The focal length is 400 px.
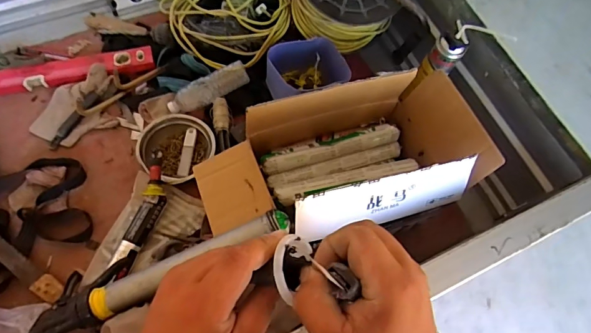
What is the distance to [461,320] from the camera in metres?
1.48

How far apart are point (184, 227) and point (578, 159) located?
840 millimetres

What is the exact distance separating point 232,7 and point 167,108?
0.32m

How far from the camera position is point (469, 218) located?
1063mm

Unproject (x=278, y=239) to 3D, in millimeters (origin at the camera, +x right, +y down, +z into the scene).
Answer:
(-13, 56, 310)

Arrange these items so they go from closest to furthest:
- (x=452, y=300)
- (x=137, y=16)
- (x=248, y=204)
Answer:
(x=248, y=204) → (x=137, y=16) → (x=452, y=300)

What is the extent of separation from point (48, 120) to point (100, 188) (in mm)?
233

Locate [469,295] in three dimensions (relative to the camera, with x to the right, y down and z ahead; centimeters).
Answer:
(64.9, 48.4, 149.8)

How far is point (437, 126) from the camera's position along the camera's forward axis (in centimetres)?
85.4

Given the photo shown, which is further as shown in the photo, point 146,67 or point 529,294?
point 529,294

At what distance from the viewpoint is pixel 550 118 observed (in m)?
0.81

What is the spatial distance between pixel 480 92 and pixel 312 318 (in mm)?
827

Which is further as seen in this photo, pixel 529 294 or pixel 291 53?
pixel 529 294

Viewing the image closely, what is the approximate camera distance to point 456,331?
1480mm

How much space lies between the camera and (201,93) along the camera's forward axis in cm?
103.7

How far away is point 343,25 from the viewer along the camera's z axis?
38.08 inches

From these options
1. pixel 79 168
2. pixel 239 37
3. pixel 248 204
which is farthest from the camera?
pixel 239 37

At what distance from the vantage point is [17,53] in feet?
3.55

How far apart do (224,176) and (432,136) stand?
1.486 feet

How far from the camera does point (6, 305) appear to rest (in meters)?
0.85

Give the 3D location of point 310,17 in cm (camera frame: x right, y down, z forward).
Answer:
(3.6, -36.7, 98.8)

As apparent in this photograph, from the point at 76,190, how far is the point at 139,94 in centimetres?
29.4

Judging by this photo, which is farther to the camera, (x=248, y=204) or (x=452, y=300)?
(x=452, y=300)
